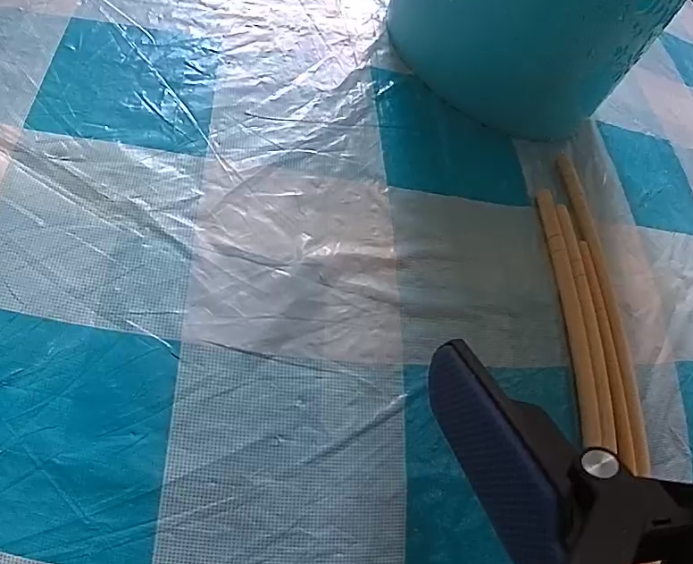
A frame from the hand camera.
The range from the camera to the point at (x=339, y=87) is 7.2in.
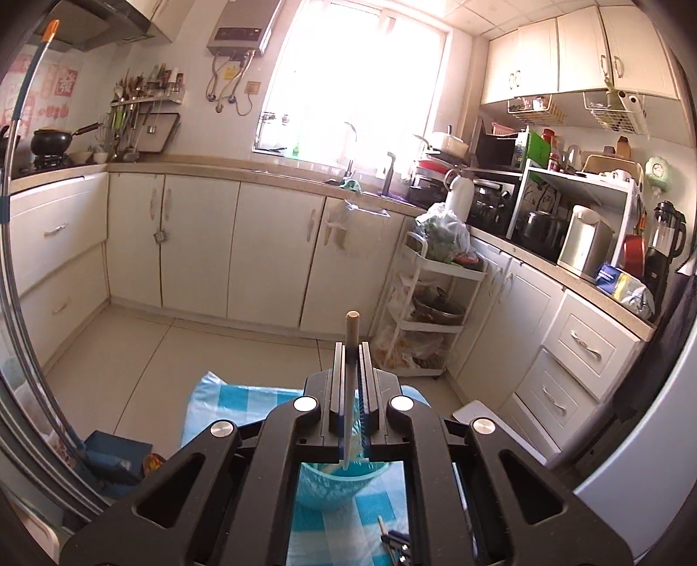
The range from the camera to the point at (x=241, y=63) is 44.0in.
